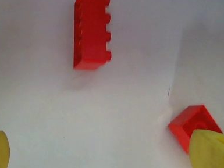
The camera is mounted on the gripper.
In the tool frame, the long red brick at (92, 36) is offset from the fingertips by 4 millimetres to the left, 11 millimetres up and 93 millimetres forward.
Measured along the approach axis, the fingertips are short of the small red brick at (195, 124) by 78 millimetres.
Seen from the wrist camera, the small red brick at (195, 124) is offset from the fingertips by 82 millimetres to the right.
